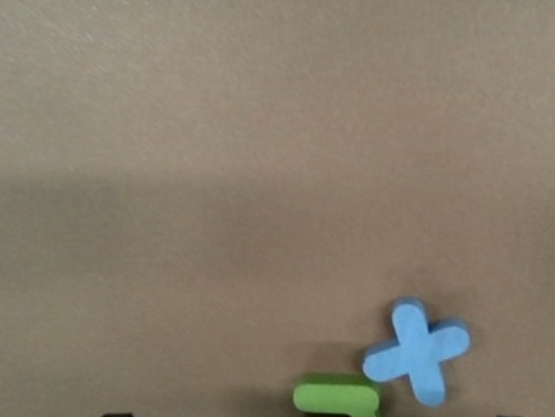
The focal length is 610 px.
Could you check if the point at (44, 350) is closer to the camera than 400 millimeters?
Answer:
yes
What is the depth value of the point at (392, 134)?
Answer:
roughly 160 millimeters
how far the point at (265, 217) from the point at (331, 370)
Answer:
roughly 48 millimeters
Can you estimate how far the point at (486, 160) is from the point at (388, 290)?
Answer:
roughly 44 millimeters
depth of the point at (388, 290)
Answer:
roughly 166 millimeters
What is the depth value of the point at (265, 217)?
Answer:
roughly 170 millimeters
